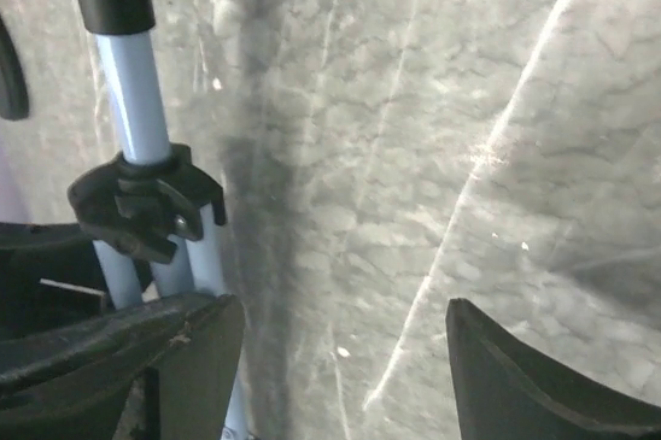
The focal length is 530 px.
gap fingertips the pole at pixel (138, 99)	118 millimeters
